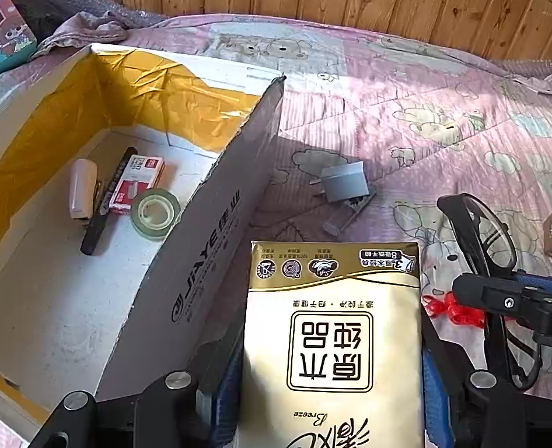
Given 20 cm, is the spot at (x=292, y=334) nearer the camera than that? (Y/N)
Y.
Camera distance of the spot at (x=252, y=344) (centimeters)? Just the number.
9.7
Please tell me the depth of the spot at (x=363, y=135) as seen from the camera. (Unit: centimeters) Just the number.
43.3
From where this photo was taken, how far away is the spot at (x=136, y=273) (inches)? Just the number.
11.7
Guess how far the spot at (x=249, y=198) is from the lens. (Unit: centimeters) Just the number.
29.7
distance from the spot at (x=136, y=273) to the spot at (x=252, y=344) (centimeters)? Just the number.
23.0
